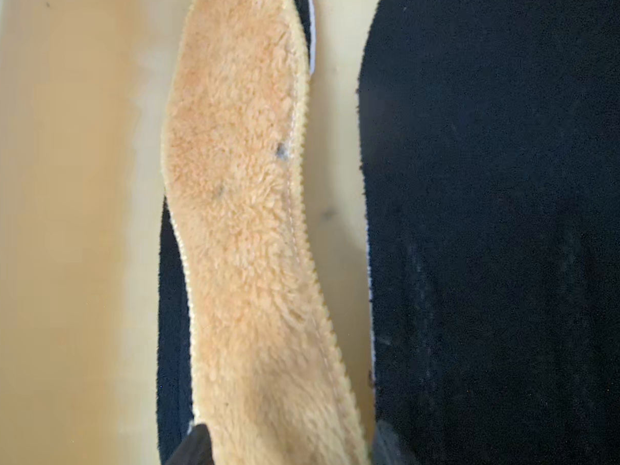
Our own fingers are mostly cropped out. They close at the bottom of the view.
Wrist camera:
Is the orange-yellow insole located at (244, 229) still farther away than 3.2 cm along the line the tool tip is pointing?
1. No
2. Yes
2
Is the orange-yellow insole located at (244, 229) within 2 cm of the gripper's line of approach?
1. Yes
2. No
2
